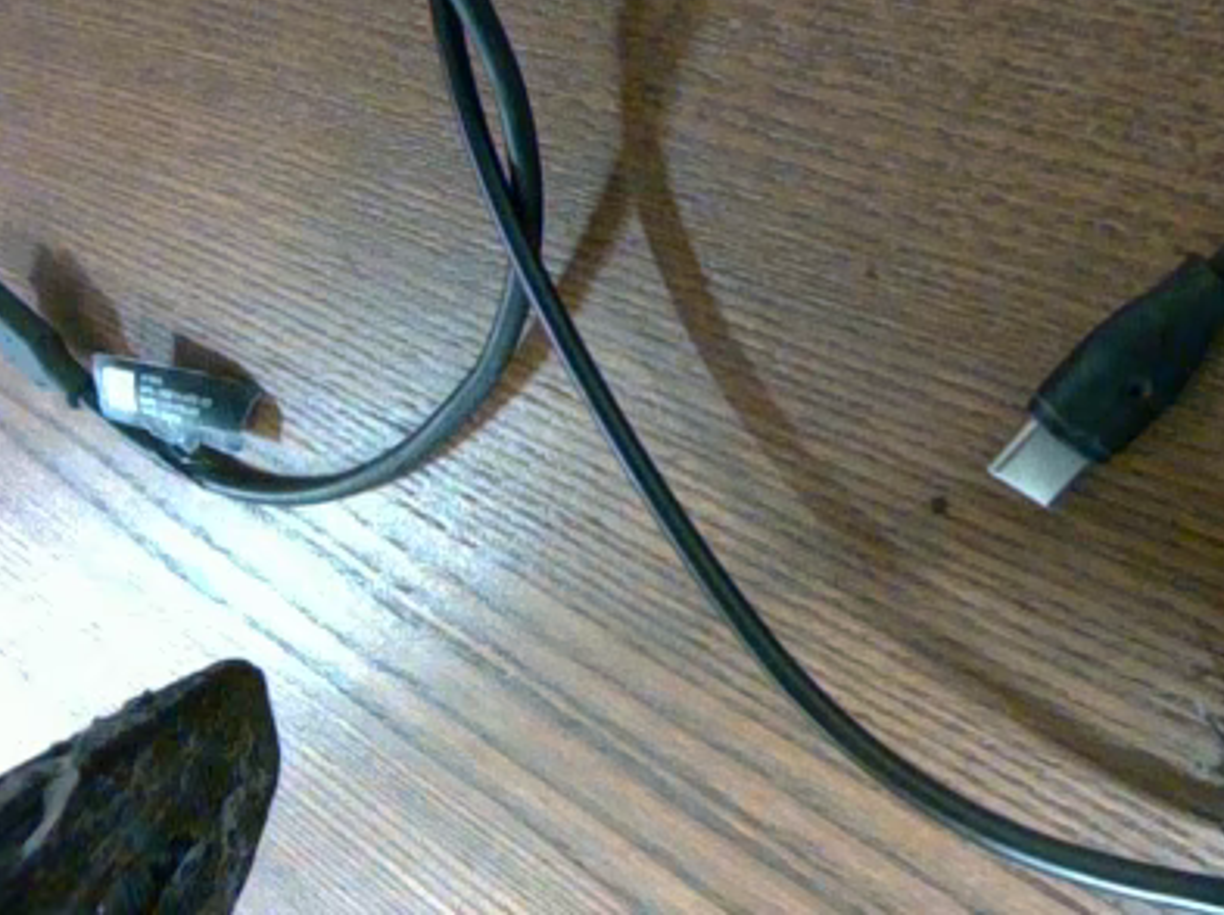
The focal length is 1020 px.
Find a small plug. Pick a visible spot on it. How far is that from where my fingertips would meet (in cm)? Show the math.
Where the fingertips would meet: pixel (764, 725), depth ≈ 9.5 cm
Small plug: pixel (1125, 371), depth ≈ 9.4 cm
Ahead = object depth - fingertip depth = 9.4 - 9.5 = -0.1 cm
Right of the fingertips ≈ 3.4 cm
Down from the fingertips ≈ -3.3 cm
Distance = √(ahead² + right² + down²) = √((-0.1)² + 3.4² + (-3.3)²) = 4.7 cm
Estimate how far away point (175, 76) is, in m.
0.170
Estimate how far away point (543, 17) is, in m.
0.132
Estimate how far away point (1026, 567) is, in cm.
10.7
